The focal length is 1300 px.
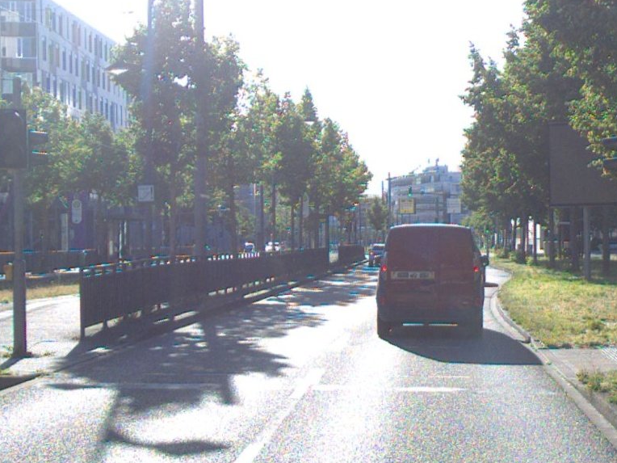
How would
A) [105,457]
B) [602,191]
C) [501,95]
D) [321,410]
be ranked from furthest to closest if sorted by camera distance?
1. [501,95]
2. [602,191]
3. [321,410]
4. [105,457]

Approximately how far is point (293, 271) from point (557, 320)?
2728 centimetres

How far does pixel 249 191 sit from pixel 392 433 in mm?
29379

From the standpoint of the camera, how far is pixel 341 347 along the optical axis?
20.0m

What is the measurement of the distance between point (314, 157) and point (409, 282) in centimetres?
2923

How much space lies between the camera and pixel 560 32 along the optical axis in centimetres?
2807

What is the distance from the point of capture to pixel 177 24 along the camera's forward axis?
29.5 meters

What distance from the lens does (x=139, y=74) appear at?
26.1 metres

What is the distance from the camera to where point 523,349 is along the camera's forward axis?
780 inches

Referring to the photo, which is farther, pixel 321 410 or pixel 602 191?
pixel 602 191

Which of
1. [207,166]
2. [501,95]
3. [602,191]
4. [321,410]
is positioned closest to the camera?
[321,410]

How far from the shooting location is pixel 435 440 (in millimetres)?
10674

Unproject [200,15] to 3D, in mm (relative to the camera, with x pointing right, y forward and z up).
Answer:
(-2398, 29793, 4619)

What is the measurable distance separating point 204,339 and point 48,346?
3.00 m

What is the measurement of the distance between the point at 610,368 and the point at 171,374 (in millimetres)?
5478

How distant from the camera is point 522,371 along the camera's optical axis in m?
16.3

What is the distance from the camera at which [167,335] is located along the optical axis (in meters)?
22.3

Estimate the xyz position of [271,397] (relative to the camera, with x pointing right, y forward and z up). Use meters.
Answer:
(-0.38, 13.58, -1.63)

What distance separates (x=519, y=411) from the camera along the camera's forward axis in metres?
12.5

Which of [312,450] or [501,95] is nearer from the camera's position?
[312,450]

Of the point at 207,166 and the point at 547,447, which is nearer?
the point at 547,447

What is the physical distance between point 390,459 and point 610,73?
21.2 m

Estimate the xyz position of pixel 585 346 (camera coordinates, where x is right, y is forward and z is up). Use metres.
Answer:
(4.11, 19.10, -1.62)
